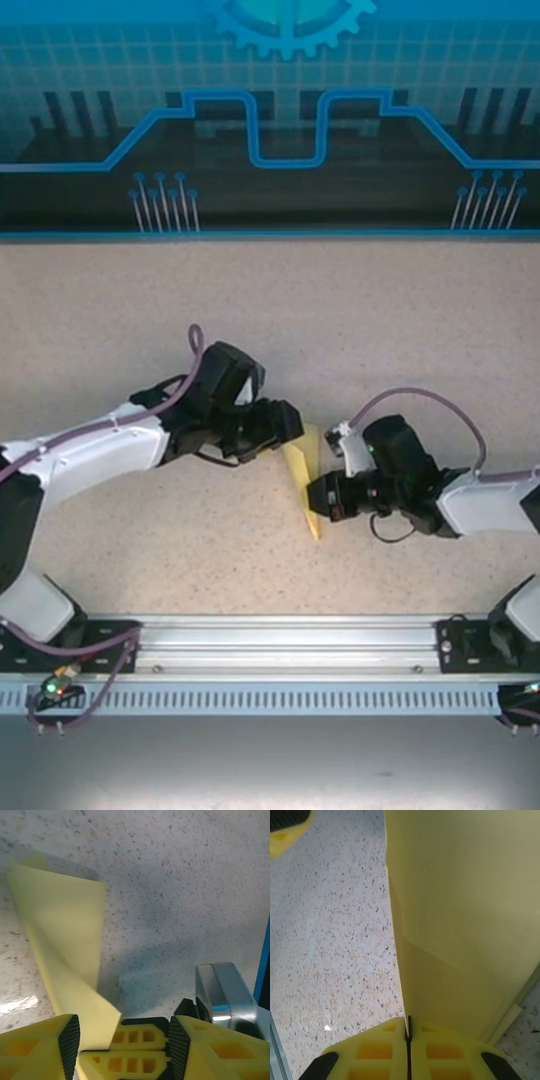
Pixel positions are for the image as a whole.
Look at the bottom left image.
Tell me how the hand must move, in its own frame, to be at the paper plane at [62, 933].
1.8 inches to the left; 0.2 inches up; 3.2 inches forward.
